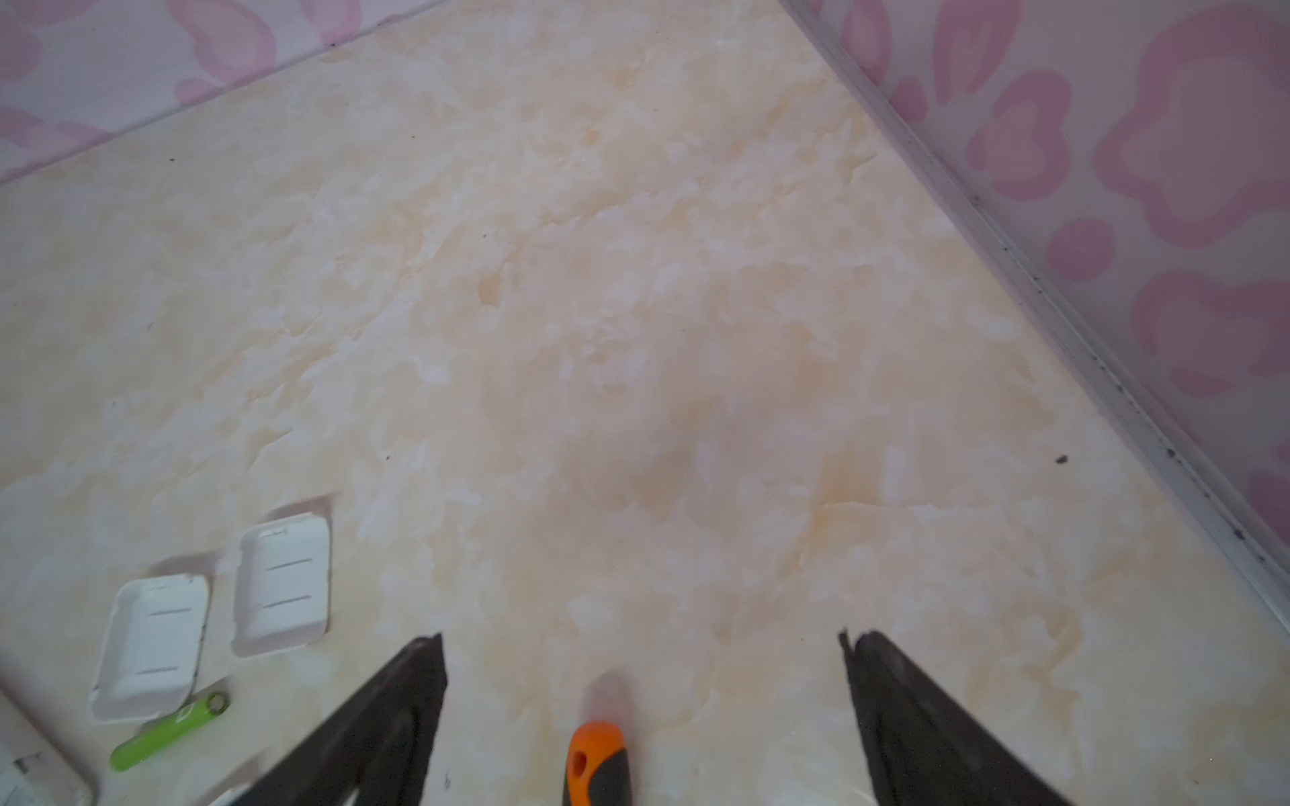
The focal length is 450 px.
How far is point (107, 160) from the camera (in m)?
0.322
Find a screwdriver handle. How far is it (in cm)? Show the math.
Location: (596, 764)
Edges: (567, 763), (628, 763)
Apparent size = 628 - 567 = 61 px
Physical size ≈ 2.2 cm
Depth = focal length × physical size / apparent size = 450 × 2.2 / 61 = 16.2 cm
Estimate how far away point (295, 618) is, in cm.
20.7
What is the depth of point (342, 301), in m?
0.262
